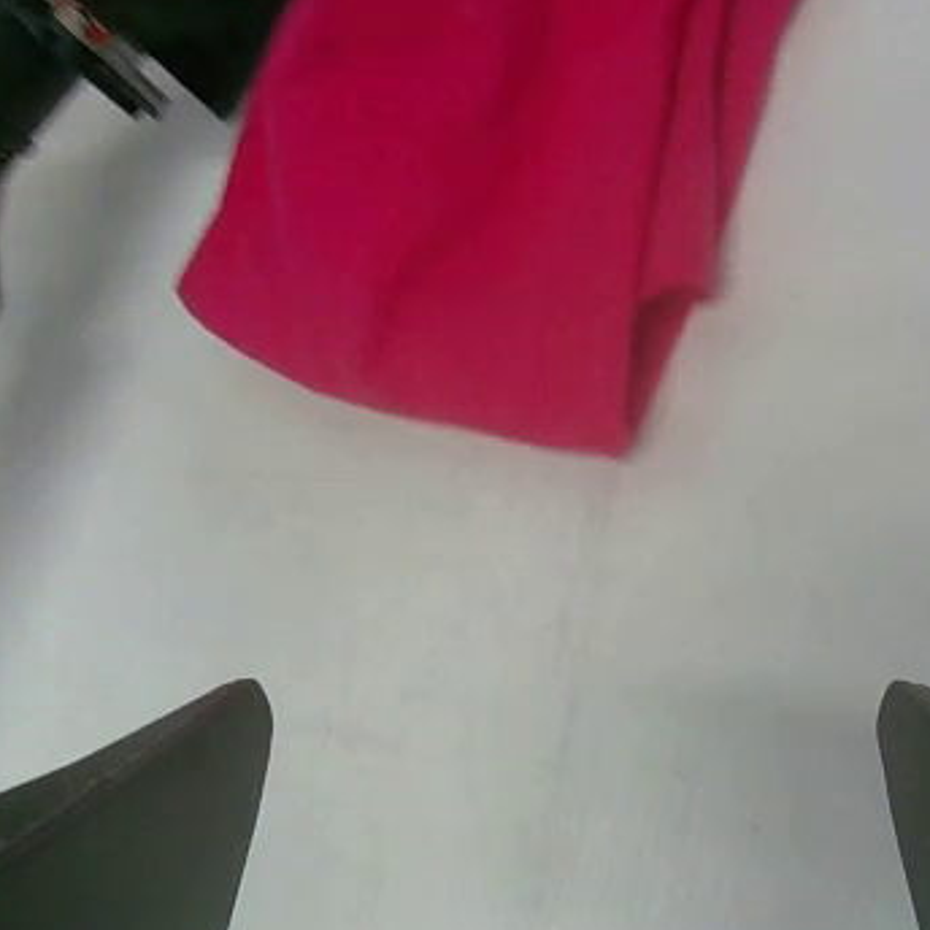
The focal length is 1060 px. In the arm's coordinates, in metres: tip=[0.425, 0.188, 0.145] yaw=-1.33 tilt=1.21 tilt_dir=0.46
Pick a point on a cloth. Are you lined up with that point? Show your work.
Cloth: at (485, 168)
Spot straight below the gripper: (851, 785)
Gap right in the picture ≈ -0.090 m
Gap up in the picture ≈ 0.189 m
Picture right, in the arm's axes = (cos(yaw), sin(yaw)) = (cos(-1.33), sin(-1.33)) = (0.238, -0.971)
Picture up, in the arm's axes = (-sin(yaw), cos(yaw)) = (0.971, 0.238)
Move = gap right × picture right + gap up × picture up = -0.090 × (0.238, -0.971) + 0.189 × (0.971, 0.238) = (0.162, 0.132) m
New position = tip + move = (0.425, 0.188) + (0.162, 0.132) = (0.587, 0.320) m
Distance to move = √(0.162² + 0.132²) = 0.209 m
Lined up (within 0.02 m)? 0.209 ≥ 0.02, so no
